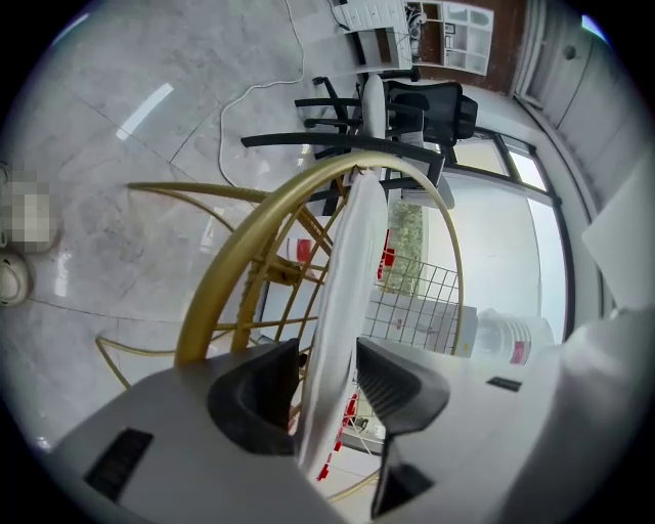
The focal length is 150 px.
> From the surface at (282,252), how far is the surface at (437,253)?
1.16 metres
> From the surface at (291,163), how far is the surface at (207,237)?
0.53 metres
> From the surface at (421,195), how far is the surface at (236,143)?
0.63 metres
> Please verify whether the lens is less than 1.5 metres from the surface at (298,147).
Yes
